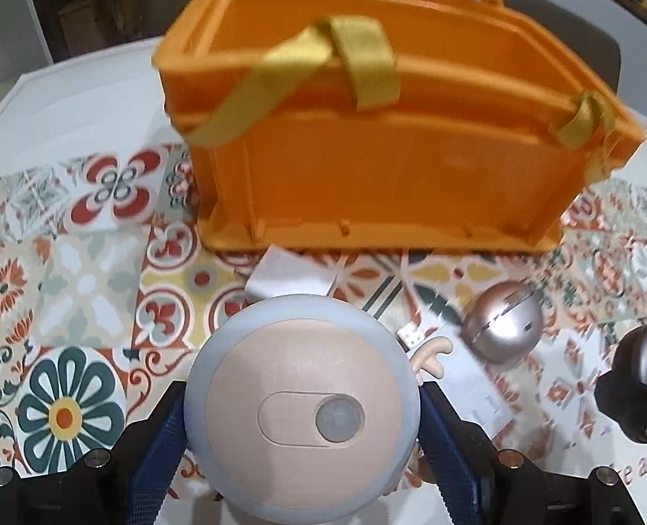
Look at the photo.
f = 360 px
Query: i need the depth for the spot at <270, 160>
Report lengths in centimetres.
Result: 18.5
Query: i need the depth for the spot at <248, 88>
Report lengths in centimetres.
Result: 13.3
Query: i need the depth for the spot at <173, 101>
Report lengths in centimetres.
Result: 14.0
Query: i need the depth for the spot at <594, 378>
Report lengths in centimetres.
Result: 21.9
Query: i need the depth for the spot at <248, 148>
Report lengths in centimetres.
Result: 17.1
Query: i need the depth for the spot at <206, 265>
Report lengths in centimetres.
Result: 24.2
